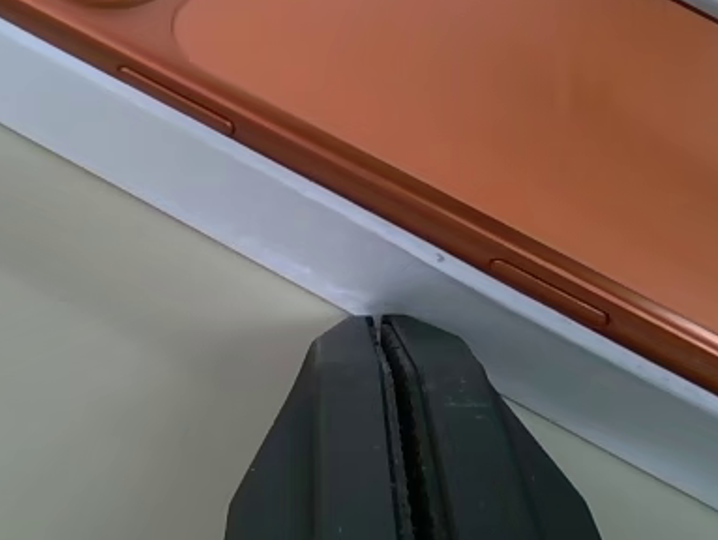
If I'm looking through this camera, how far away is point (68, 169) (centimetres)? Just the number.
10.3
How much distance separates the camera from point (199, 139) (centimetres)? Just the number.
8.9
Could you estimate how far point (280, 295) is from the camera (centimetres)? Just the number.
10.2
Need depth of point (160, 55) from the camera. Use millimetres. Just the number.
92
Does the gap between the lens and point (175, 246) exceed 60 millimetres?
Yep.
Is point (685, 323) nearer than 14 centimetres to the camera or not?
Yep.
